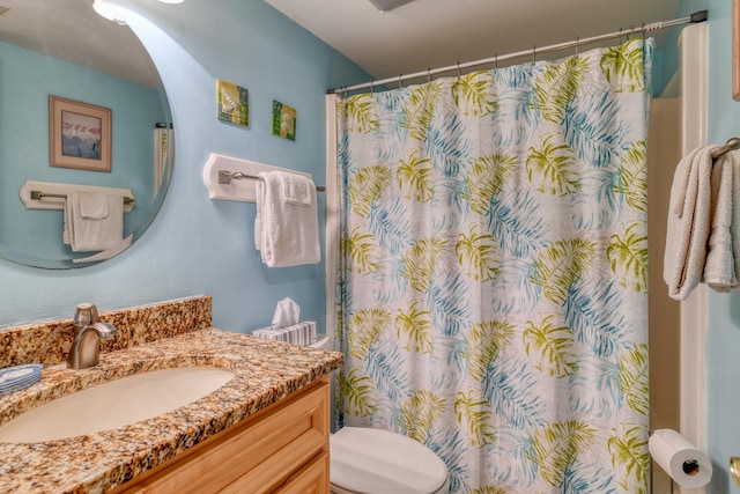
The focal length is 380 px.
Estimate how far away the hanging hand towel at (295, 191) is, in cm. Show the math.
Edge pixels: (279, 188), (315, 188)
True size ≈ 14.5 cm
Apparent size = 315 - 279 = 36 px
Distance from the camera = focal length * true size / apparent size = 380 * 14.5 / 36 = 153.1 cm
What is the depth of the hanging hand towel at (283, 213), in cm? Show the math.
Edge pixels: (283, 171), (283, 267)
True size ≈ 37.3 cm
Apparent size = 267 - 171 = 96 px
Distance from the camera = focal length * true size / apparent size = 380 * 37.3 / 96 = 147.6 cm
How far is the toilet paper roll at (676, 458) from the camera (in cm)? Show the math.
Edge pixels: (649, 436), (709, 482)
True size ≈ 22.9 cm
Apparent size = sqrt((709 - 649)^2 + (482 - 436)^2) = 76 px
Distance from the camera = focal length * true size / apparent size = 380 * 22.9 / 76 = 114.5 cm
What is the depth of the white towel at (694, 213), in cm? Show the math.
Edge pixels: (698, 147), (680, 300)
True size ≈ 38.3 cm
Apparent size = sqrt((698 - 680)^2 + (300 - 147)^2) = 154 px
Distance from the camera = focal length * true size / apparent size = 380 * 38.3 / 154 = 94.5 cm
